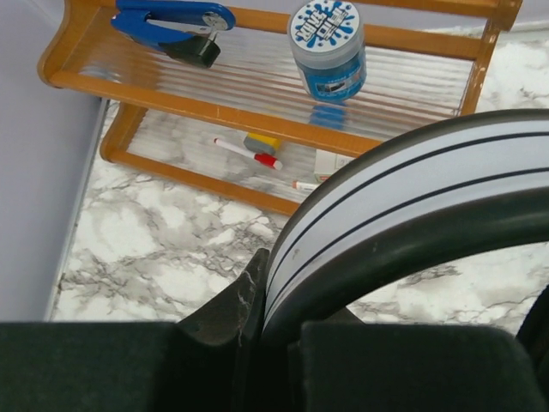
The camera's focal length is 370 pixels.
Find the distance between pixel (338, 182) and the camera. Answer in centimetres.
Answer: 8.8
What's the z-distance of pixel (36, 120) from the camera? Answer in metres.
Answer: 0.592
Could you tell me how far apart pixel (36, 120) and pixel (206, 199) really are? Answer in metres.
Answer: 0.295
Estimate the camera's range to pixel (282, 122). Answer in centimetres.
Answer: 36.7
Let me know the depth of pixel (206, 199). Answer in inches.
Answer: 21.5
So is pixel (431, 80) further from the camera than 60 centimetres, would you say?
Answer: nope
